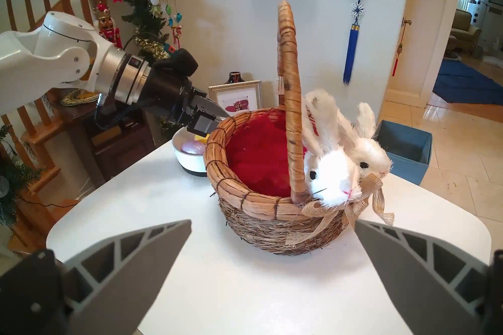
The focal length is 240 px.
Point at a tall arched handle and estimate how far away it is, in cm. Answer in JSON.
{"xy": [288, 92], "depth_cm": 21.2}
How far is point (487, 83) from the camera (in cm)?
330.0
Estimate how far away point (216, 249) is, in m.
0.340
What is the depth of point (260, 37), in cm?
141.5
